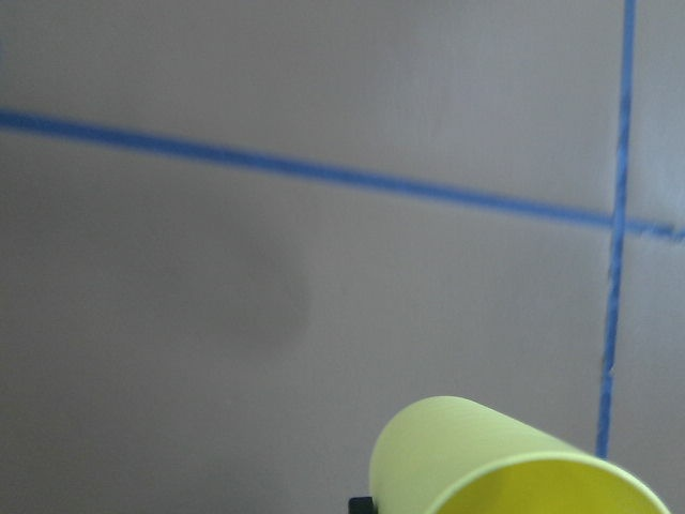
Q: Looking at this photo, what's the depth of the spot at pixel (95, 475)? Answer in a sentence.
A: From the lens, the spot at pixel (95, 475) is about 263 mm away.
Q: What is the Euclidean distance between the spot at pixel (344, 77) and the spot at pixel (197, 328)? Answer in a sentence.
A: distance from the spot at pixel (344, 77) to the spot at pixel (197, 328) is roughly 170 mm
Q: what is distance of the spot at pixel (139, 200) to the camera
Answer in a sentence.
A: By my estimate, the spot at pixel (139, 200) is 270 mm from the camera.
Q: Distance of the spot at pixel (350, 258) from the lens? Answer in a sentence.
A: From the viewpoint of this photo, the spot at pixel (350, 258) is 297 mm away.
